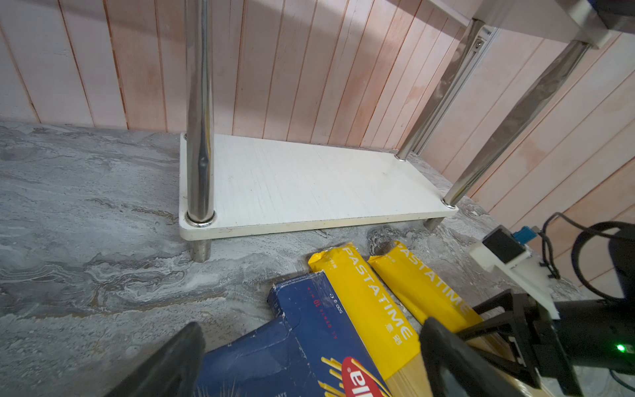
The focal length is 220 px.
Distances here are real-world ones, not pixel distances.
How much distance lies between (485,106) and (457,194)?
47.4 centimetres

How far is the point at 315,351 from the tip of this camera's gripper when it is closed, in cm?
13.8

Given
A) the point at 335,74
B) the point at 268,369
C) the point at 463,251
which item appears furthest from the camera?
the point at 335,74

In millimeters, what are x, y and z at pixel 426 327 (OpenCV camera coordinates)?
(47, 46, 90)

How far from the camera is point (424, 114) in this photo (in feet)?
1.62

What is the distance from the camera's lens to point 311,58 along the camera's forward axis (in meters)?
0.52

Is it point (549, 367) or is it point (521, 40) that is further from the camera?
point (521, 40)

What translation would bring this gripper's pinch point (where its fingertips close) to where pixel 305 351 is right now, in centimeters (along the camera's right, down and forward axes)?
(-0.4, 7.7, 11.3)

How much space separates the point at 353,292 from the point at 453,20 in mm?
779

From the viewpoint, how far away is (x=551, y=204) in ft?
1.98

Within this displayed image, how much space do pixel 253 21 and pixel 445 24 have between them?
555 mm

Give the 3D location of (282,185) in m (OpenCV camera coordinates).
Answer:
(-0.042, -0.027, 0.327)

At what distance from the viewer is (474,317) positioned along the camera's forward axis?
29.1cm

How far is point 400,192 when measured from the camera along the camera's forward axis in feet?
1.40

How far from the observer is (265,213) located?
274 mm

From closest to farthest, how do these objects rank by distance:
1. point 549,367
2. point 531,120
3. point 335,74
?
point 549,367 → point 531,120 → point 335,74

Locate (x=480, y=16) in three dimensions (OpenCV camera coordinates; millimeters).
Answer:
(285, -298, 373)

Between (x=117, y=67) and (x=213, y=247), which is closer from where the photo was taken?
(x=213, y=247)

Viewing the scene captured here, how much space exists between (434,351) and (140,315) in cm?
25.6

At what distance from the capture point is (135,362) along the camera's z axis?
0.628ft

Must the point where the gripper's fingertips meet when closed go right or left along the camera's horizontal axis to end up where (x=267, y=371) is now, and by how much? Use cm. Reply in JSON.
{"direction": "left", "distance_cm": 3.0}

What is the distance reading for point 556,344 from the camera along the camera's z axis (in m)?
0.21

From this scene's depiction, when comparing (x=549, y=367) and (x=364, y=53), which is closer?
(x=549, y=367)

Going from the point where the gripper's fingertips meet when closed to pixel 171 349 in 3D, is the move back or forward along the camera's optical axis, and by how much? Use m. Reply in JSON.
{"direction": "back", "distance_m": 0.019}

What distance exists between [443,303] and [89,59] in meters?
0.64

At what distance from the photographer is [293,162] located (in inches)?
15.02

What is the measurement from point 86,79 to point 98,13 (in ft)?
0.33
